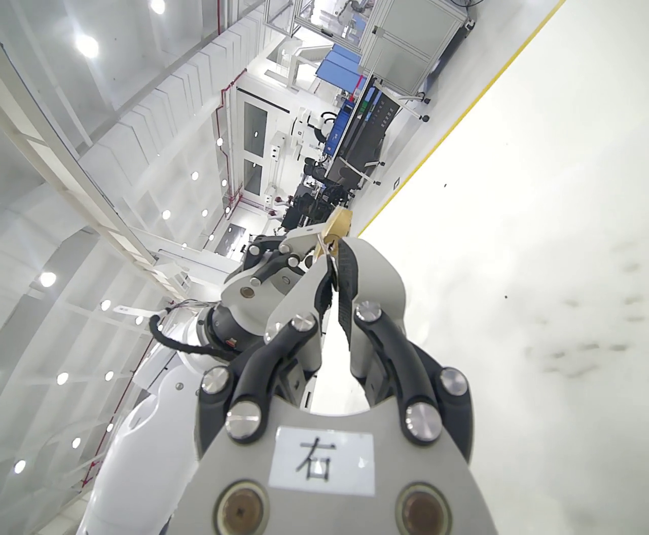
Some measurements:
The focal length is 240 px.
* **the lock at (339, 221) to the thin metal key at (334, 271) dist:** 0.05 meters.
* **depth reading for the thin metal key at (334, 271):** 0.12 meters.
* **the lock at (339, 221) depth from viewpoint:** 0.16 meters.
* **camera depth of the point at (250, 74):** 5.15 meters.
* **measured depth of the point at (118, 46):** 2.82 meters.
* **the point at (381, 173) depth estimate:** 3.39 meters.
